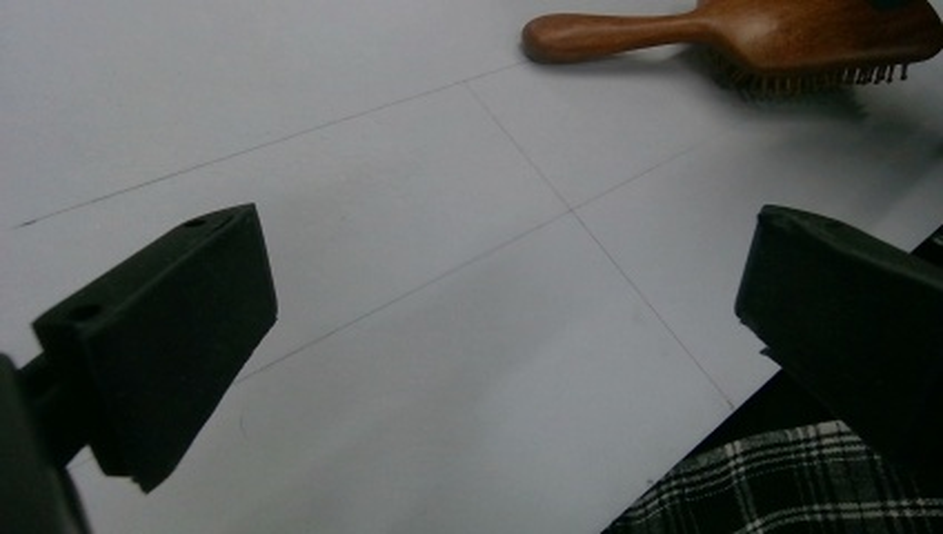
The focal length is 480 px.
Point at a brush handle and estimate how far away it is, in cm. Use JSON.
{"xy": [563, 38], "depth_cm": 26.3}
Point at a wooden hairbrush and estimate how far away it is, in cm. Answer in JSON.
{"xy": [797, 45], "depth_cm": 25.8}
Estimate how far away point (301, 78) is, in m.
0.235
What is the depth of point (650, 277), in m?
0.216
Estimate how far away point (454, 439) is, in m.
0.167
